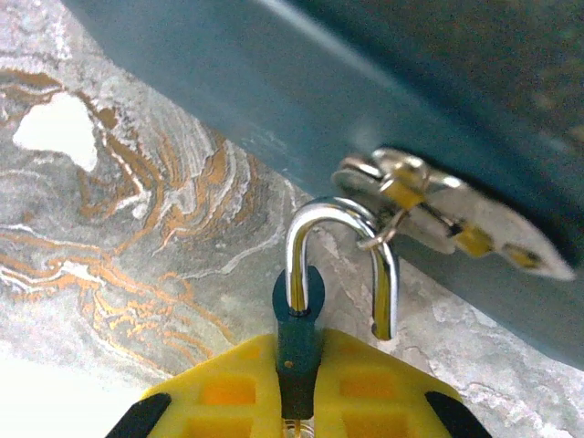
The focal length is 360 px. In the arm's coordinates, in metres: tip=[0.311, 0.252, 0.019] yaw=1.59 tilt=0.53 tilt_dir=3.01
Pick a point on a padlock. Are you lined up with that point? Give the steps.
Padlock: at (297, 342)
Where the gripper would land: (297, 354)
Gap right in the image ≈ -0.002 m
Gap up in the image ≈ 0.008 m
Image right, in the arm's axes = (cos(yaw), sin(yaw)) = (cos(1.59), sin(1.59)) = (-0.019, 1.000)
Image up, in the arm's axes = (-sin(yaw), cos(yaw)) = (-1.000, -0.019)
Move = gap right * image right + gap up * image up = -0.002 * (-0.019, 1.000) + 0.008 * (-1.000, -0.019) = (-0.008, -0.002) m
Target = tip + move = (0.311, 0.252) + (-0.008, -0.002) = (0.303, 0.250) m
Distance to move = sqrt((-0.008)^2 + (-0.002)^2) = 0.008 m
Lined up (within 0.02 m)? 0.008 < 0.02, so yes
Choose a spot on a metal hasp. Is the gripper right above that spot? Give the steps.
Metal hasp: at (438, 214)
Where the gripper would land: (297, 354)
Gap right in the image ≈ 0.020 m
Gap up in the image ≈ 0.033 m
Image right, in the arm's axes = (cos(yaw), sin(yaw)) = (cos(1.59), sin(1.59)) = (-0.019, 1.000)
Image up, in the arm's axes = (-sin(yaw), cos(yaw)) = (-1.000, -0.019)
Move = gap right * image right + gap up * image up = 0.020 * (-0.019, 1.000) + 0.033 * (-1.000, -0.019) = (-0.033, 0.019) m
Target = tip + move = (0.311, 0.252) + (-0.033, 0.019) = (0.278, 0.271) m
Distance to move = sqrt((-0.033)^2 + 0.019^2) = 0.038 m
Lined up (within 0.02 m)? 0.038 >= 0.02, so no
